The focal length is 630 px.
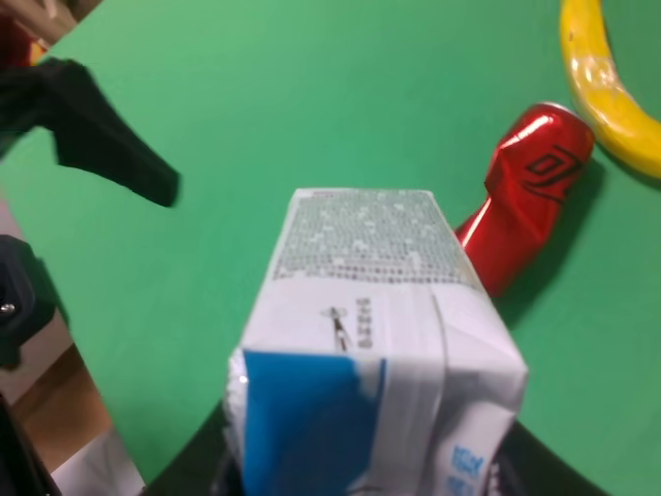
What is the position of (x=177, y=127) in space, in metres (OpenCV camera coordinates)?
(-0.141, -0.110, 0.573)

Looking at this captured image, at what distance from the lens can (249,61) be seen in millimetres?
570

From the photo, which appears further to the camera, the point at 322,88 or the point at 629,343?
the point at 322,88

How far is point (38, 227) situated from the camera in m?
0.589

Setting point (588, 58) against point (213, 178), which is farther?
point (213, 178)

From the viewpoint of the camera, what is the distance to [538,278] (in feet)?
1.509

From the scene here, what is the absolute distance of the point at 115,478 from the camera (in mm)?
654

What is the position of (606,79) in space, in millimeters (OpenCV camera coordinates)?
(183, -113, 424)

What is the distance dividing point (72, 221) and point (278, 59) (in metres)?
0.238

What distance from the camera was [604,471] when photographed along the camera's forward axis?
0.415m

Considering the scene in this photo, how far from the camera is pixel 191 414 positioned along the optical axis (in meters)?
0.491

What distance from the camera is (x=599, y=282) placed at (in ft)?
1.483

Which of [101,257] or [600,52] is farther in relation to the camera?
[101,257]

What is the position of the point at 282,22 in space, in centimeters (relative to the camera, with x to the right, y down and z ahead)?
(-4.5, -20.5, 57.2)

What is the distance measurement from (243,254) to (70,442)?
0.974 meters

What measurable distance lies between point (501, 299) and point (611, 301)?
75 mm

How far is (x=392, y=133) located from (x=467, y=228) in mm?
129

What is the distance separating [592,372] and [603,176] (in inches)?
5.36

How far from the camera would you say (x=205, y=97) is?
22.57 inches

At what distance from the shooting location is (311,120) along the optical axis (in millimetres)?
529

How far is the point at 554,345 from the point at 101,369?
1.173 feet

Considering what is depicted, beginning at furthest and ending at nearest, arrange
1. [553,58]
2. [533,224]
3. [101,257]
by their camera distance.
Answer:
1. [101,257]
2. [553,58]
3. [533,224]

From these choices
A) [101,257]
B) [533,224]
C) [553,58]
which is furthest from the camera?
[101,257]
